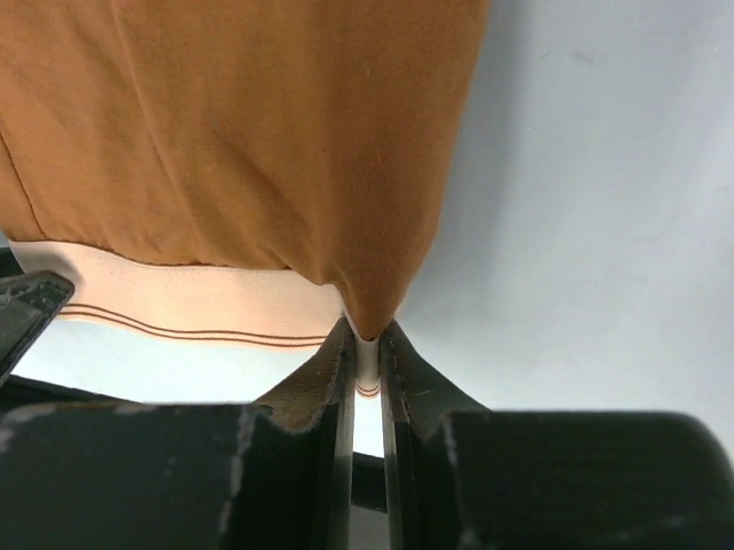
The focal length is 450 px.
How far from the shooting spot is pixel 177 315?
16.8 centimetres

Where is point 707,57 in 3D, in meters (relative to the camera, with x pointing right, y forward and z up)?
(0.065, 0.086, 0.043)

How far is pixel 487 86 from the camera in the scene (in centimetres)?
10.0

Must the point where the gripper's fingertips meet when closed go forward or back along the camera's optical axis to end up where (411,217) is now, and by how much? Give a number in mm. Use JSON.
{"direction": "back", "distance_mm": 36}

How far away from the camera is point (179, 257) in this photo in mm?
148

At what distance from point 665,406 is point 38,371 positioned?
0.284 m

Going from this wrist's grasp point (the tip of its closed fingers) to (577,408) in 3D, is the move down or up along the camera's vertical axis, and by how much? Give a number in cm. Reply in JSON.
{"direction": "down", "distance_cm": 2.5}

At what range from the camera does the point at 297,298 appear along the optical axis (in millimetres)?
146

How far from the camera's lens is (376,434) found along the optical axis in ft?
0.588

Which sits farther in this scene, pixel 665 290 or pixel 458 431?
pixel 665 290

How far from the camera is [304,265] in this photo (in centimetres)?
13.2

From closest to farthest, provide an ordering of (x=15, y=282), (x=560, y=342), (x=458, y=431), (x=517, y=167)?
(x=458, y=431) → (x=517, y=167) → (x=560, y=342) → (x=15, y=282)

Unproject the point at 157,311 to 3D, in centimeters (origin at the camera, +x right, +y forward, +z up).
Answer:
(-8.2, 17.0, -1.3)

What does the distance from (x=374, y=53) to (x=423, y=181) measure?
0.100 feet

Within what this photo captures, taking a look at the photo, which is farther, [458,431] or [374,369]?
[374,369]

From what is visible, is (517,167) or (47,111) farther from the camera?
(47,111)

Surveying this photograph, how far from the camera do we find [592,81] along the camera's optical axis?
0.307ft

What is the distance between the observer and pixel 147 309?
0.172 meters

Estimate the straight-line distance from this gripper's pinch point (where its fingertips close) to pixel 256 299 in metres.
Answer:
0.039

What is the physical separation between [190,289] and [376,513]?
137 millimetres

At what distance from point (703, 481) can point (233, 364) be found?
0.562 ft

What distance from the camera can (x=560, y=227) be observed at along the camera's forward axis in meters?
0.112

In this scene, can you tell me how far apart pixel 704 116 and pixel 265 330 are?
0.448ft

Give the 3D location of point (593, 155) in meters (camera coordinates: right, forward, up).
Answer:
(0.050, 0.101, 0.028)

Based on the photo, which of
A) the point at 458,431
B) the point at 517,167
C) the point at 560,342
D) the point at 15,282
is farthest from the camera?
the point at 15,282

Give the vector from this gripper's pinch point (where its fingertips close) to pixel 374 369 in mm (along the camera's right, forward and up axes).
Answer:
(2, -11, -11)

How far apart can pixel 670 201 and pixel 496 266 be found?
4.3 centimetres
